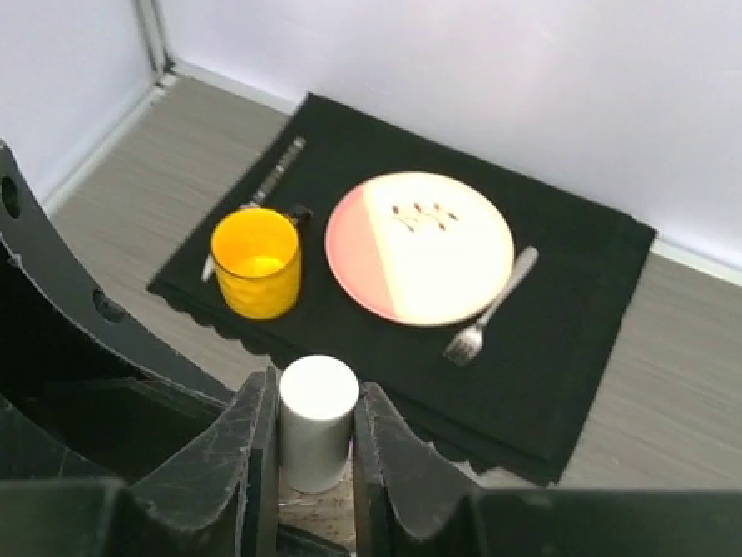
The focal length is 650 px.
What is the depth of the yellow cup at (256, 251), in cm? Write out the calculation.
Actual size ≈ 11.1 cm
Opposite edges: (256, 208), (256, 318)
Size in pixels = 318 - 208 = 110 px
Depth = focal length · actual size / size in pixels = 650 · 11.1 / 110 = 65.6 cm
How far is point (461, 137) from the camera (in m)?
0.796
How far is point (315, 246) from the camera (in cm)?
73.3
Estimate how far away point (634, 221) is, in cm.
75.1
